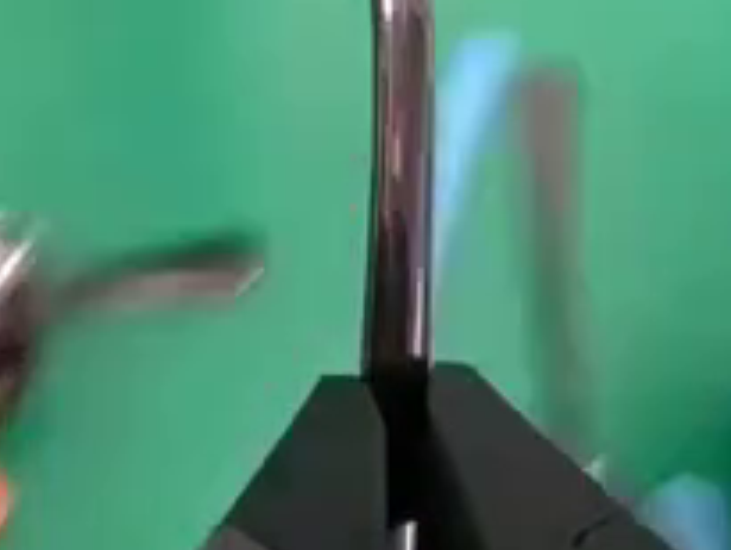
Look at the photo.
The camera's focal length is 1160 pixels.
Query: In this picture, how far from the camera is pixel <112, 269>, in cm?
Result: 30cm
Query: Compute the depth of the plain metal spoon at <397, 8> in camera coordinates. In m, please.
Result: 0.11m
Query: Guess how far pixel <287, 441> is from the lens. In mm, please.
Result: 90mm
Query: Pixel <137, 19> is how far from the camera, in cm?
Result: 34cm
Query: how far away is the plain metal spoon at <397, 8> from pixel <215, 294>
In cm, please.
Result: 21cm
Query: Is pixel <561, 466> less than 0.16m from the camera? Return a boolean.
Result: true
